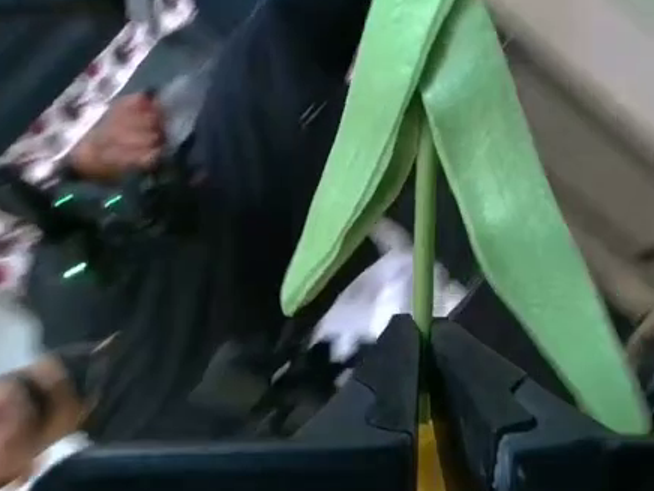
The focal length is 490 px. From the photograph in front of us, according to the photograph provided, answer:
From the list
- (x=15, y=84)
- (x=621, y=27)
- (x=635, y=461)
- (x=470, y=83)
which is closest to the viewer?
(x=635, y=461)

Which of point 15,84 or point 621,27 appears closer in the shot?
point 621,27

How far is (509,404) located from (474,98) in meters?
0.056

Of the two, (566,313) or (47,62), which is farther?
(47,62)

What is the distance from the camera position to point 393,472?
0.111 ft

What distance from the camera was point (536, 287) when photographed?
0.091 m

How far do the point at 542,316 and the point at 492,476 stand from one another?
42mm

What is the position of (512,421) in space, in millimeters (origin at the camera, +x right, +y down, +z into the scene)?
(24, 22, 59)

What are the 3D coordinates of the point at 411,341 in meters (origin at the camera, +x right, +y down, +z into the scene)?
(0.015, 0.017, 0.087)

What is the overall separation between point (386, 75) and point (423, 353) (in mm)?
53

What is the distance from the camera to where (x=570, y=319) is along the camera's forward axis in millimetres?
90

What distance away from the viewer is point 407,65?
90mm

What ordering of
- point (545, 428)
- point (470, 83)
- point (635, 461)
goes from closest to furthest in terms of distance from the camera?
point (635, 461), point (545, 428), point (470, 83)

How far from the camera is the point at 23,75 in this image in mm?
2044

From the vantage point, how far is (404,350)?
0.271ft

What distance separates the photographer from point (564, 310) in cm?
9.1

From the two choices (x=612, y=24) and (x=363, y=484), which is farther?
(x=612, y=24)

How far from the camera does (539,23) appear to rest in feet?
1.215

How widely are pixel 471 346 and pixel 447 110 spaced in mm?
44

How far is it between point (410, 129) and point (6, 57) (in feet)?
7.894

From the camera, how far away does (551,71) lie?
0.400 meters

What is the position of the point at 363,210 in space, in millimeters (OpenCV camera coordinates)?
(8, -7, 98)
